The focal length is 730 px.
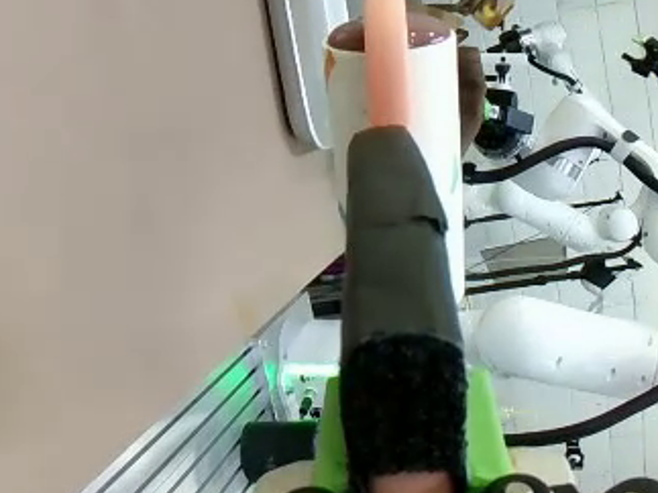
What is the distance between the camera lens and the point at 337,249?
0.930 meters

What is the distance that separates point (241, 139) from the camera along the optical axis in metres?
0.654

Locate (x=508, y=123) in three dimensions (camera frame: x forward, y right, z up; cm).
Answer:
(100.1, 25.0, 17.4)

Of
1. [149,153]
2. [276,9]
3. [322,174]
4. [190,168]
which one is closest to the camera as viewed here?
[149,153]

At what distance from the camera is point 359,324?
0.352 feet

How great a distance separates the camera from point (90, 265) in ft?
1.345

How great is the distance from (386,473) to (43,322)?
29.8 centimetres

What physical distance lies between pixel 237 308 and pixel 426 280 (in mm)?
505

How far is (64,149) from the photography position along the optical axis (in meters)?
0.394

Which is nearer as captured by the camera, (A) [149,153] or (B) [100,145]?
(B) [100,145]

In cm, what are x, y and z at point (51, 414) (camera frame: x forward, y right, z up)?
(35.7, -14.4, -8.6)

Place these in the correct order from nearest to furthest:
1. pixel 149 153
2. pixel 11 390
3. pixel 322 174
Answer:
1. pixel 11 390
2. pixel 149 153
3. pixel 322 174

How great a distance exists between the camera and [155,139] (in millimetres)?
503

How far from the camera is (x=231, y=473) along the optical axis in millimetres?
866

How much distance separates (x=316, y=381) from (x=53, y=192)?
2.253 ft

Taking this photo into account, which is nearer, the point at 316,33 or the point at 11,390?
the point at 11,390

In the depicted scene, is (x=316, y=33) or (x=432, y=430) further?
(x=316, y=33)

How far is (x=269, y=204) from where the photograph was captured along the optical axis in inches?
27.94

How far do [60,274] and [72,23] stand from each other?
150mm

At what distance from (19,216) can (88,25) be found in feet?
0.466

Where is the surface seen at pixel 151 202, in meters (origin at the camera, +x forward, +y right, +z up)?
(0.489, -0.121, 0.029)

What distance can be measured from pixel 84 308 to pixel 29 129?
0.339ft

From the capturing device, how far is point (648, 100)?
3.874 m
